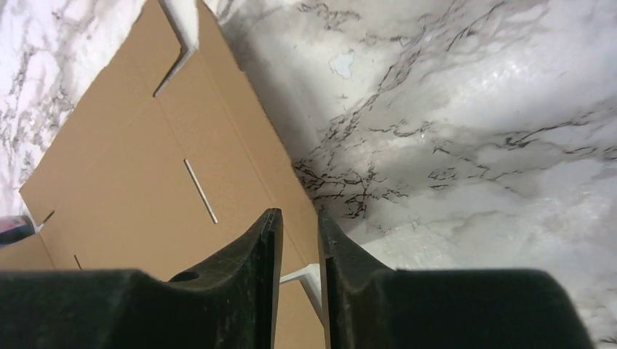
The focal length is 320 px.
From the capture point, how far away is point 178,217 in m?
0.279

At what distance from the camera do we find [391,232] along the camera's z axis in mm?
186

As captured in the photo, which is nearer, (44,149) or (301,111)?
(301,111)

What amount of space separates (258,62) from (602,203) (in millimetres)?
200

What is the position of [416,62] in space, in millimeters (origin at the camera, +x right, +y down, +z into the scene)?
(55, -59, 164)

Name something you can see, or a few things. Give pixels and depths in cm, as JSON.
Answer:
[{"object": "cardboard", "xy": [146, 182], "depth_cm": 29.4}]

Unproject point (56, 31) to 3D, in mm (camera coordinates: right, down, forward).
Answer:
(-270, -154, 331)

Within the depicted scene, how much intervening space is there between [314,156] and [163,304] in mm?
165

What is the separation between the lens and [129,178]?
0.306 m

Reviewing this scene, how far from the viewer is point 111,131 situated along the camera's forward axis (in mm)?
308

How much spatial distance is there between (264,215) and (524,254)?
0.129m

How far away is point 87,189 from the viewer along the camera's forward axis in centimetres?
34.9

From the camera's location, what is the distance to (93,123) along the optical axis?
321 millimetres

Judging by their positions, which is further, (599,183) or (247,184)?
(247,184)

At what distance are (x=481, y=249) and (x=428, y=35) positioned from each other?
4.46 inches

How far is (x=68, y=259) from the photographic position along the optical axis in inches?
15.88

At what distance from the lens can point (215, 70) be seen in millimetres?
227

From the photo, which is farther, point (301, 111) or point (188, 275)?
point (301, 111)
